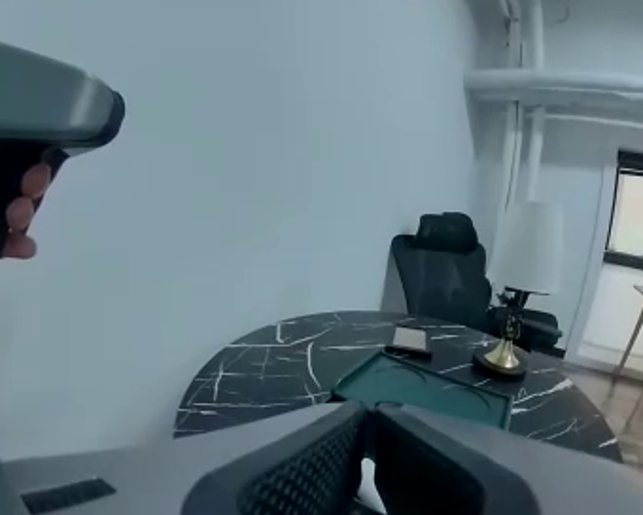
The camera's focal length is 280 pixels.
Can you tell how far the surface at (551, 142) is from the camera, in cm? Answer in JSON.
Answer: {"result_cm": 170.7}
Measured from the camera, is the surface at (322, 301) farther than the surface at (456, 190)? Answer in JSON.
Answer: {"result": false}
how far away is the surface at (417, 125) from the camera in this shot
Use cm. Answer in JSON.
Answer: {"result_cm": 128.4}
